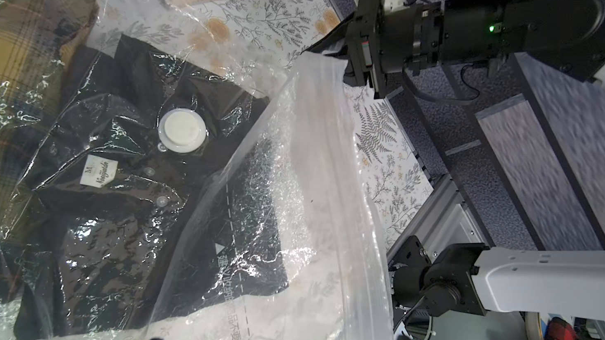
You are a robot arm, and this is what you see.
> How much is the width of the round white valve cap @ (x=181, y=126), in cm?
5.6 centimetres
